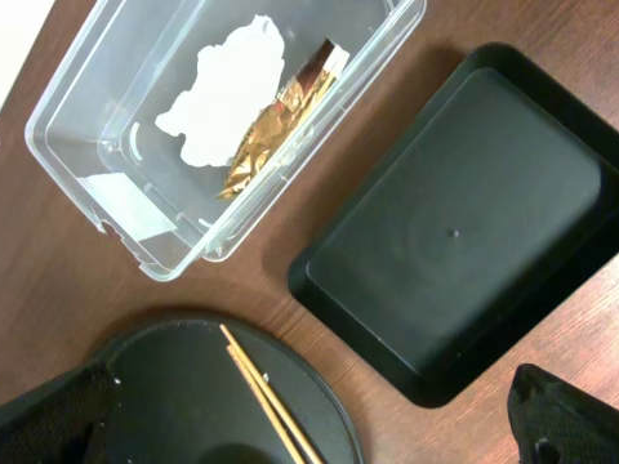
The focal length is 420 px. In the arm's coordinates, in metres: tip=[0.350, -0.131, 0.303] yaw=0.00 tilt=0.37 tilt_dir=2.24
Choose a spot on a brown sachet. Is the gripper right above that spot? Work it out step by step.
Brown sachet: pixel (279, 120)
Where the gripper would land: (388, 223)
Offset right in the picture ≈ -0.097 m
Offset up in the picture ≈ 0.093 m
Picture right, in the arm's axes = (cos(yaw), sin(yaw)) = (cos(0.00), sin(0.00)) = (1.000, 0.000)
Picture up, in the arm's axes = (-sin(yaw), cos(yaw)) = (0.000, 1.000)
Move = offset right × picture right + offset up × picture up = -0.097 × (1.000, 0.000) + 0.093 × (0.000, 1.000) = (-0.097, 0.093) m
Goal = tip + move = (0.350, -0.131) + (-0.097, 0.093) = (0.253, -0.038) m
Length of the move = √((-0.097)² + 0.093²) = 0.134 m
Lined up (within 0.02 m)? 0.134 ≥ 0.02, so no
